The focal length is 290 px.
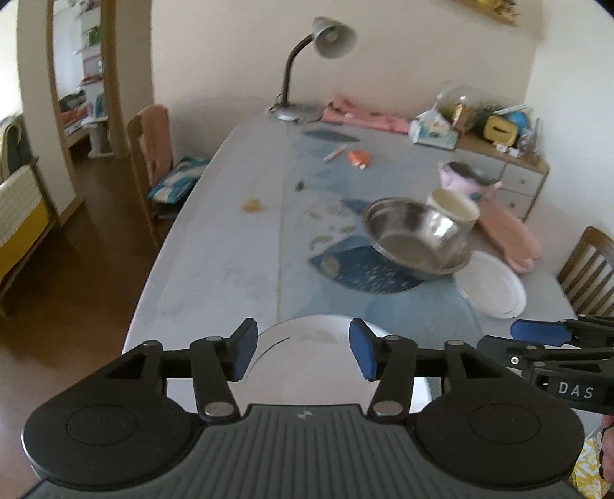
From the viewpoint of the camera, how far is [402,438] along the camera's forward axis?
0.049 meters

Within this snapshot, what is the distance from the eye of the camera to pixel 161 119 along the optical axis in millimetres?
1029

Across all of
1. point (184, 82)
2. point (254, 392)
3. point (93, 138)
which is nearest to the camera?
point (254, 392)

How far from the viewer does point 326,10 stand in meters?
0.854

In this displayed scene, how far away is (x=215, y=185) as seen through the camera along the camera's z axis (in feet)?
1.890

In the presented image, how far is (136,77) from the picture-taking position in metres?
1.967

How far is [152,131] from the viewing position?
0.993m

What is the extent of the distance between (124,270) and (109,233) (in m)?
0.417

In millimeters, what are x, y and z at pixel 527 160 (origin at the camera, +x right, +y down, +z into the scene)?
(1082, -465, 1021)

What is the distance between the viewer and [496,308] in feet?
1.269

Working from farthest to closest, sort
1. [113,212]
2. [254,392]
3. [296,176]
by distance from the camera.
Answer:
1. [113,212]
2. [296,176]
3. [254,392]

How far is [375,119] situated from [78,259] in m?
1.782

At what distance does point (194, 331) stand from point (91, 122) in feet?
10.478

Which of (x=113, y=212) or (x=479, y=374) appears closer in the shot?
(x=479, y=374)

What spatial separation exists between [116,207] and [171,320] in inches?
74.78

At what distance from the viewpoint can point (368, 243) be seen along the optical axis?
0.477m

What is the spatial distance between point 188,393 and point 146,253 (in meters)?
1.411

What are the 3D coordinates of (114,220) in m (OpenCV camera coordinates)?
(-1.284, -0.248, 1.637)

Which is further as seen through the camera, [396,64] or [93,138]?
[93,138]

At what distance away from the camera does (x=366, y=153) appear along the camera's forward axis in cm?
74.0

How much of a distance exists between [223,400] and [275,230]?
1.401 ft

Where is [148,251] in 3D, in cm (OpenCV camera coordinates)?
(-87.7, -2.7, 145.8)

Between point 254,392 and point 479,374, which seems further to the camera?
point 254,392
